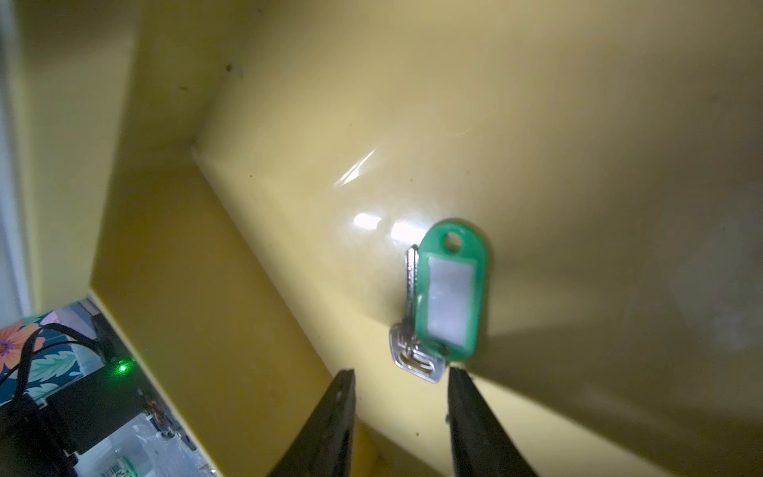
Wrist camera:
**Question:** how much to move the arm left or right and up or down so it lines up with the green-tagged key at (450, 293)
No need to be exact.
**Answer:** Roughly 2 cm to the right and 3 cm up.

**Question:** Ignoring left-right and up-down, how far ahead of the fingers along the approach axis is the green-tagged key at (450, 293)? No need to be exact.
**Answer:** That'd be 1 cm.

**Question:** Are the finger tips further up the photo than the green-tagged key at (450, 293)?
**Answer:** No.

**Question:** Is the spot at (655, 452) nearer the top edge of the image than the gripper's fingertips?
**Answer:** No.

